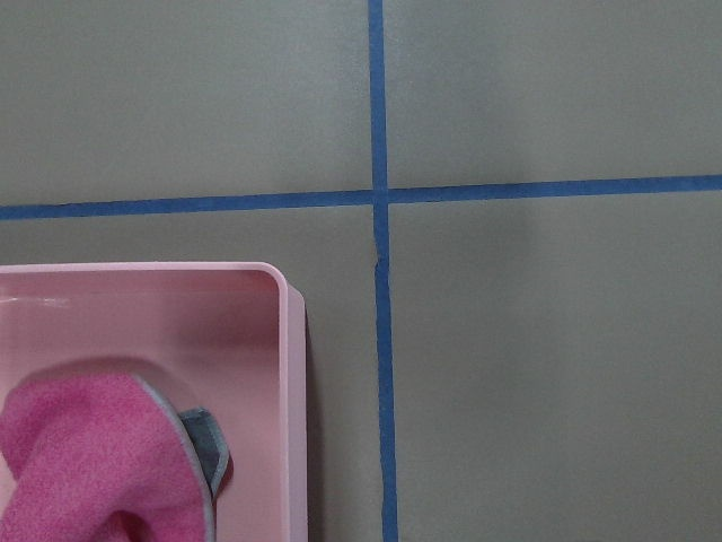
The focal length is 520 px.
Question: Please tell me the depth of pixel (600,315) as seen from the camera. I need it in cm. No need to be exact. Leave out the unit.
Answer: 35

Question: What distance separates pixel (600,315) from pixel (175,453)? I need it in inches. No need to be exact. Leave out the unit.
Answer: 11

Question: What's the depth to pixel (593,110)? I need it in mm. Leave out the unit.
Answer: 353

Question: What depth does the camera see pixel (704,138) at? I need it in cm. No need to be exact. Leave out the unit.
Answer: 35

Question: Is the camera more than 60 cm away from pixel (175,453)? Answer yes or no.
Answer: No.

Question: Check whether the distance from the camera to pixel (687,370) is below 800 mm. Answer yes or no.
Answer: Yes.

